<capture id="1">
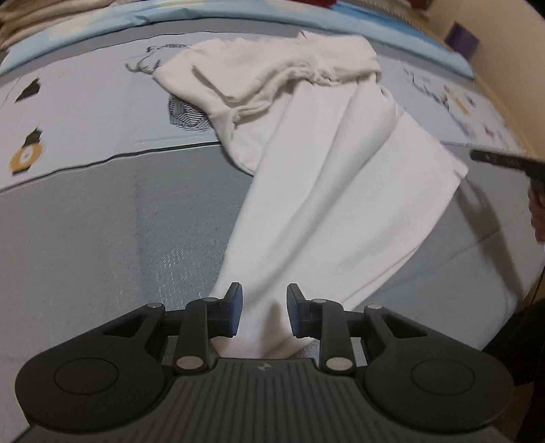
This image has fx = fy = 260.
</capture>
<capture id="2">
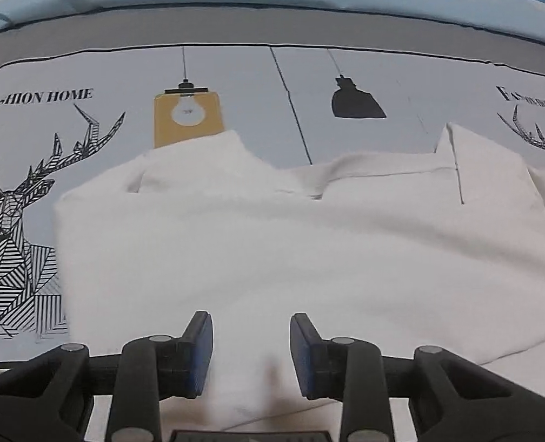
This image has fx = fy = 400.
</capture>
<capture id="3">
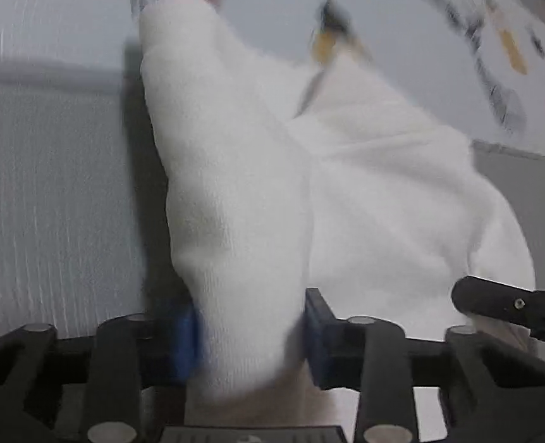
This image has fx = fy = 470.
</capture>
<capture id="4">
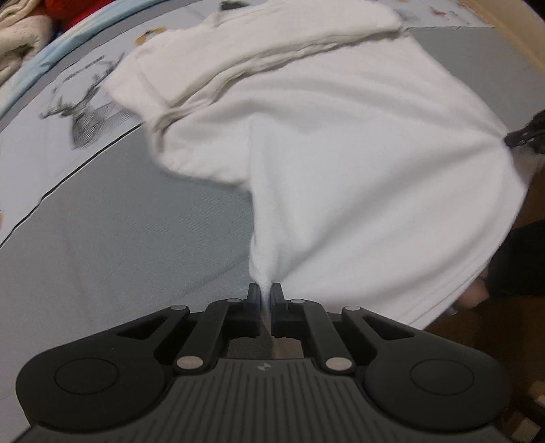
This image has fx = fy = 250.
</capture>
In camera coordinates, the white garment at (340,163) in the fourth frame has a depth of 19cm.
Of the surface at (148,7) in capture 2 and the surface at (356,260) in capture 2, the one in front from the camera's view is the surface at (356,260) in capture 2.
